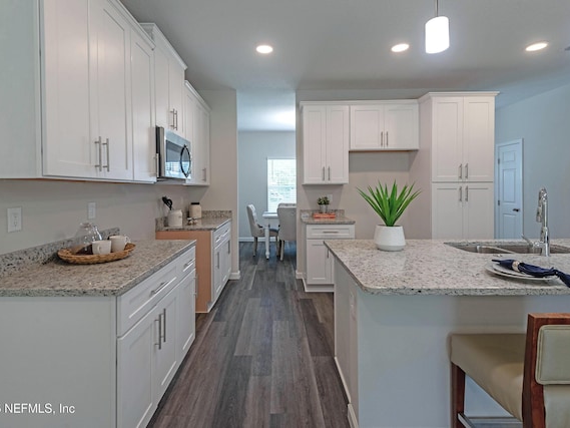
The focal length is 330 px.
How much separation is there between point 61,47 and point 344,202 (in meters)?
3.70

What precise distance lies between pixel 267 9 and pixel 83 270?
2.24m

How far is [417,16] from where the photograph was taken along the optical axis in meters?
2.66

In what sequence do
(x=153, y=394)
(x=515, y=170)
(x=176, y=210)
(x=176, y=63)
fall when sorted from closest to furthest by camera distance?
(x=153, y=394), (x=176, y=63), (x=176, y=210), (x=515, y=170)

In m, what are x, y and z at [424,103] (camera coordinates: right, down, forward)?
(1.72, -1.36, 4.09)

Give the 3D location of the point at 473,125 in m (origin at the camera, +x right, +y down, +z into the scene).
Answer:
(2.25, -1.05, 3.94)

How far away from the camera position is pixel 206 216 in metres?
4.62

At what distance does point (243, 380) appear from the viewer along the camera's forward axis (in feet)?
7.26

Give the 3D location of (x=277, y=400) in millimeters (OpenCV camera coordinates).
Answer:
(-43, 1131, 2002)

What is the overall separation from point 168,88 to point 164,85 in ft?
0.32

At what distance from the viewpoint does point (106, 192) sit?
2.42m

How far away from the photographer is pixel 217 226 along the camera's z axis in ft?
11.9

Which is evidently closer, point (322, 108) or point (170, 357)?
point (170, 357)

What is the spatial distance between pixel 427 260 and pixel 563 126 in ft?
14.3

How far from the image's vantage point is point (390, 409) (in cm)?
156

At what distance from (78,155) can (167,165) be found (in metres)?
1.16

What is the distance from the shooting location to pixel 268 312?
11.4ft

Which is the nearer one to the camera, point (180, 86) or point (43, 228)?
point (43, 228)

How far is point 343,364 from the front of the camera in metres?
2.13

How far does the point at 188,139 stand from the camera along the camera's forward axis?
3531mm

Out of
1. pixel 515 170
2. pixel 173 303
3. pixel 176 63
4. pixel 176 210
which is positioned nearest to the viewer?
pixel 173 303

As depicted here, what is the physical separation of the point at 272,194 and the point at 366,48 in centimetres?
517

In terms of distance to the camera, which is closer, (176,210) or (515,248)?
(515,248)
